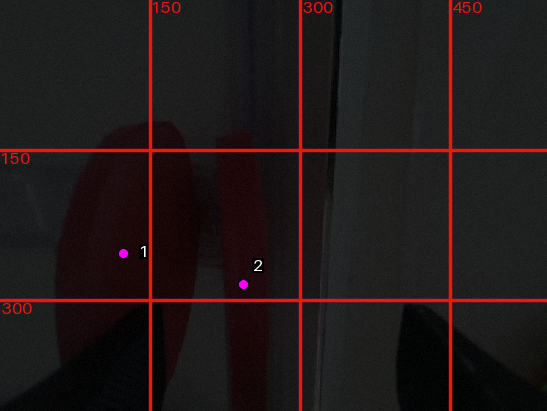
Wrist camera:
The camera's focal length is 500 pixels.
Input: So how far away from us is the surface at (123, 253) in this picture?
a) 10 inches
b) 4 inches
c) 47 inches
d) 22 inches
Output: b
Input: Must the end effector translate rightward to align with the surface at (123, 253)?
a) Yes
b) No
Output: b
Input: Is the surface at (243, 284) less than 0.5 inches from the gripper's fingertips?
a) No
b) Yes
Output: a
